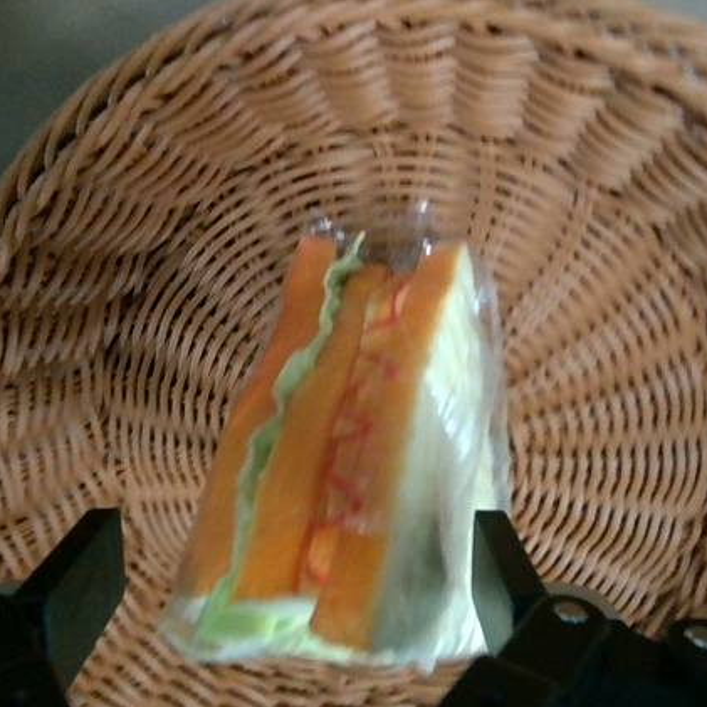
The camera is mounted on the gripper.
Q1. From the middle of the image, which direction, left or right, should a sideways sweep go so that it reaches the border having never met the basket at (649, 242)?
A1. left

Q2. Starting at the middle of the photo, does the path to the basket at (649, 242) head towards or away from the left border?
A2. away from

